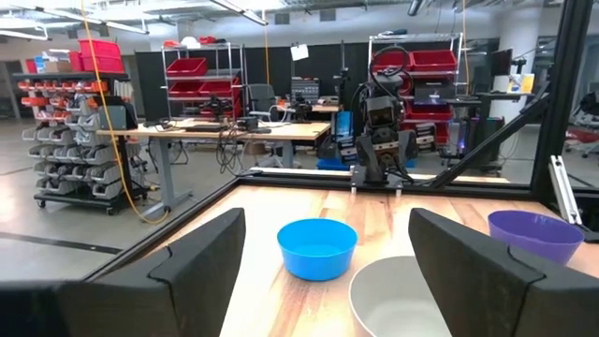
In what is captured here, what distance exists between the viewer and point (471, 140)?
3.56 meters

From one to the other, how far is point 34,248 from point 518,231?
2965 mm

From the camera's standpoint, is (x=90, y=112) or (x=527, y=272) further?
(x=90, y=112)

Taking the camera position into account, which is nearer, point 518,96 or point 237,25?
point 518,96

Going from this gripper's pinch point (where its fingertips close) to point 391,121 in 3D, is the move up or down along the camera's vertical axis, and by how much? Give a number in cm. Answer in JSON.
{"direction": "up", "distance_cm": 11.3}

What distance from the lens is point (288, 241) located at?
476mm

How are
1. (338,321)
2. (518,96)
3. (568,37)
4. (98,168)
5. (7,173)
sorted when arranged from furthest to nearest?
(7,173), (518,96), (98,168), (568,37), (338,321)

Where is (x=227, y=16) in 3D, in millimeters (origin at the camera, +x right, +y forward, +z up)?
(-1170, 4751, 2442)

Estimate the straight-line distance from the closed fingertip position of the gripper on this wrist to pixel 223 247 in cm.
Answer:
4.1

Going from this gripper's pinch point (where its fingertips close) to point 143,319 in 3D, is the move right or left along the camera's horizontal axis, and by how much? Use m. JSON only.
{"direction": "left", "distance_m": 0.037}

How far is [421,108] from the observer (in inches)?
148.47

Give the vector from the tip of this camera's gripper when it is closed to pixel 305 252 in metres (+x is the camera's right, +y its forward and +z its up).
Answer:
(-0.005, 0.375, -0.110)

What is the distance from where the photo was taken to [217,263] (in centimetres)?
8.1

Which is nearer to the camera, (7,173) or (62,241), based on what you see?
(62,241)

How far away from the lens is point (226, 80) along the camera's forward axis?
4.65 meters

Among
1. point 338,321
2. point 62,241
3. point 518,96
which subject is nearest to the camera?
point 338,321

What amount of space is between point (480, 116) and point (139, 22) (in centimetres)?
517.6

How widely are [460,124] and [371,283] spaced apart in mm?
3842

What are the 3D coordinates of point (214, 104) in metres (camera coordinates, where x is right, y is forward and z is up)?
(-0.836, 2.901, 0.641)

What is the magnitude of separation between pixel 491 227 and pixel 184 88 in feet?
16.71

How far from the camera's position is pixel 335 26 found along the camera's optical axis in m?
4.61

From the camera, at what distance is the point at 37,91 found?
262.9cm

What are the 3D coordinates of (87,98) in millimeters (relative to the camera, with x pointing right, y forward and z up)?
(-1786, 2497, 603)

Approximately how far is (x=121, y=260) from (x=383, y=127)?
0.50 metres

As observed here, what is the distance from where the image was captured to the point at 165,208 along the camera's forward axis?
9.557 feet

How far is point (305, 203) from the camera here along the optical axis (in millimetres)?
704

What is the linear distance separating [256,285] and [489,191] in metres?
0.60
